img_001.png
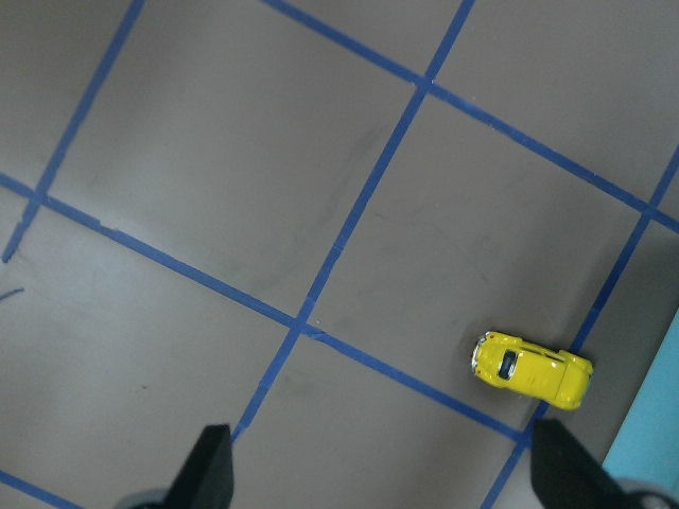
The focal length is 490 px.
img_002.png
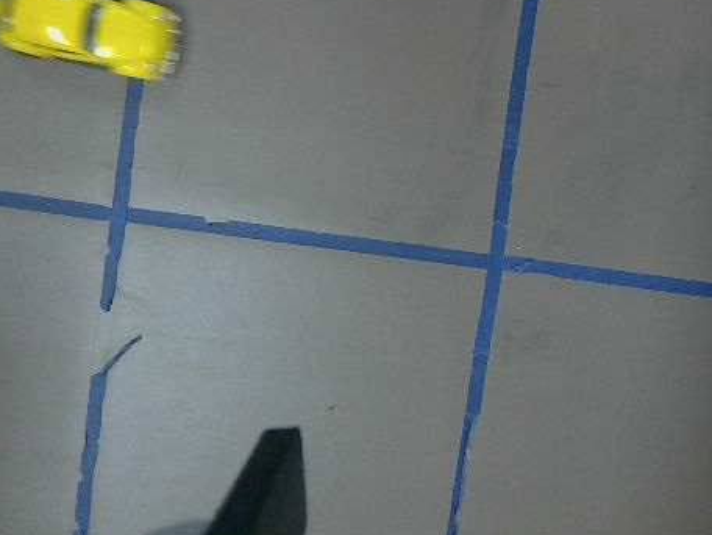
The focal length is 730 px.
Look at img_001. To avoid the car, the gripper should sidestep left.
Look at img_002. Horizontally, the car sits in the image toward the left.
